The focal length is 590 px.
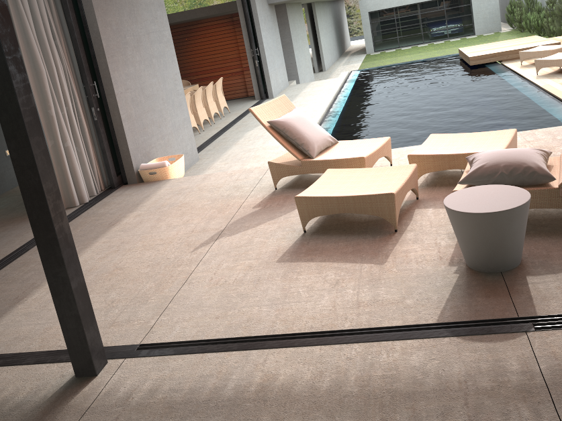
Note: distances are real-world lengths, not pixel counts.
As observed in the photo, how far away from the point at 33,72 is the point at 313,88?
32.9 feet

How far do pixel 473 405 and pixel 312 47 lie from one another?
2410cm

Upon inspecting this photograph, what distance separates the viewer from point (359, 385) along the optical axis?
8.60 ft

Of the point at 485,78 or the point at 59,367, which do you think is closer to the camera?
the point at 59,367

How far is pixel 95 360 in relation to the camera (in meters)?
3.10

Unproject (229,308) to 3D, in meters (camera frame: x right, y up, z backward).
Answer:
(-0.30, -0.57, -3.59)

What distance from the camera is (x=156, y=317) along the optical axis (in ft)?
12.0

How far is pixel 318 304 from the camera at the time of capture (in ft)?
11.2

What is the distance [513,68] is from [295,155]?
8.57 metres

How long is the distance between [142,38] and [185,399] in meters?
6.00

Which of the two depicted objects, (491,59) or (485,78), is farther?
(491,59)

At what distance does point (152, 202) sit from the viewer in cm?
620

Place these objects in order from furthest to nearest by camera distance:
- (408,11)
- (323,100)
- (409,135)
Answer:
1. (408,11)
2. (323,100)
3. (409,135)

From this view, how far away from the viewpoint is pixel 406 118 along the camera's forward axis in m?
9.44

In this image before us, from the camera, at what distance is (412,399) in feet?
8.10

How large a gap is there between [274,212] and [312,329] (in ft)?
6.74

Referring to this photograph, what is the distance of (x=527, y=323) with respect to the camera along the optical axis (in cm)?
281

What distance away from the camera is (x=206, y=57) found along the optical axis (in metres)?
19.4

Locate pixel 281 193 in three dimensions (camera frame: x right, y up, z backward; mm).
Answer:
(7, 165, -5646)

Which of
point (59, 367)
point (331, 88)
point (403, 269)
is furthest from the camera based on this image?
point (331, 88)

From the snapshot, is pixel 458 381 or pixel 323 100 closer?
pixel 458 381

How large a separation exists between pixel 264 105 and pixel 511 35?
76.7 ft

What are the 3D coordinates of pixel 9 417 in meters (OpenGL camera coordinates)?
(-1.28, -0.97, -2.91)
